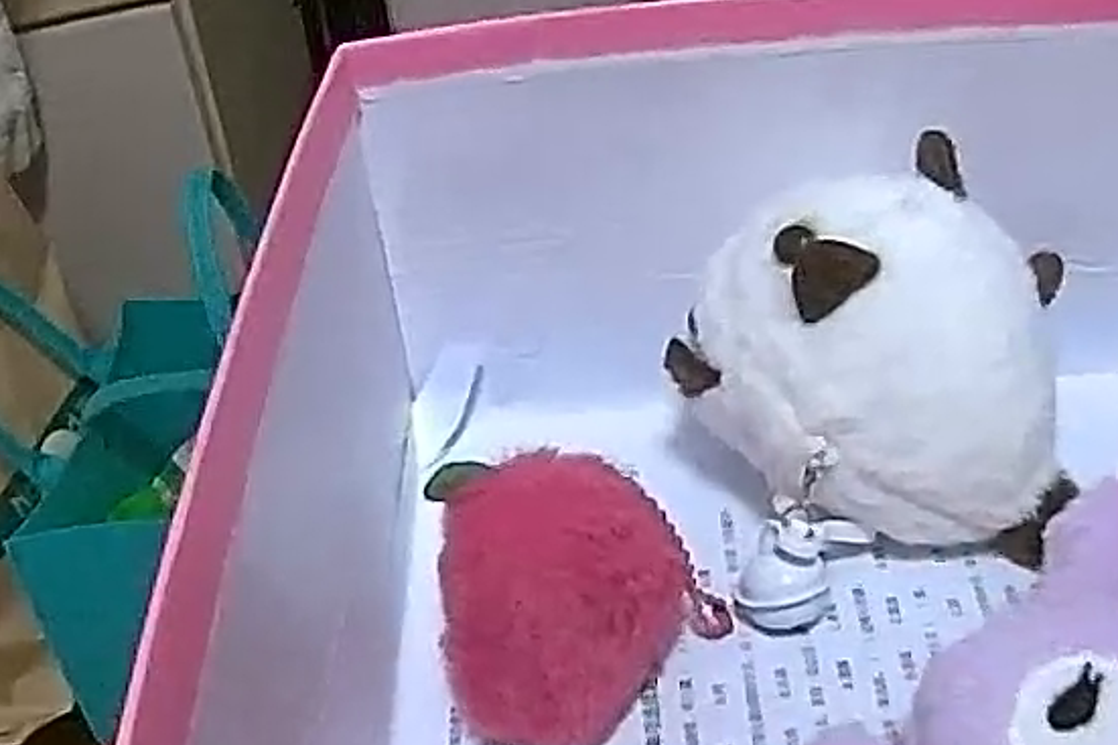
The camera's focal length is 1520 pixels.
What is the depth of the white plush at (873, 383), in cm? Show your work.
Actual span ≈ 7.3 cm
Endpoints: (767, 483), (1019, 248)
Span in the image = sqrt((1019 - 767)^2 + (483 - 248)^2) = 345 px
Depth = focal length * actual span / span in the image = 1520 * 7.3 / 345 = 32.2 cm
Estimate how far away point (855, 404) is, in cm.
30.6
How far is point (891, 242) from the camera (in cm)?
30.5
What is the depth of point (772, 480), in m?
0.33
